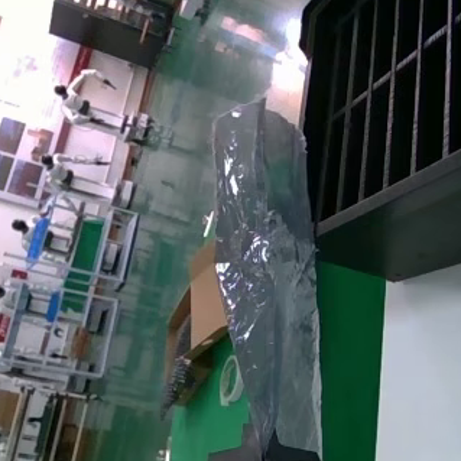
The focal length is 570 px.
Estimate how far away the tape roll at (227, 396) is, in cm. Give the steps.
Physical size ≈ 8.9 cm
Edges: (231, 356), (231, 402)
Size in pixels = 402 - 356 = 46 px
Depth = focal length · physical size / size in pixels = 570 · 8.9 / 46 = 110.3 cm
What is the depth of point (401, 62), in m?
0.54
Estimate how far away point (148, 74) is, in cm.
830.9
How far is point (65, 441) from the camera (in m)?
6.19
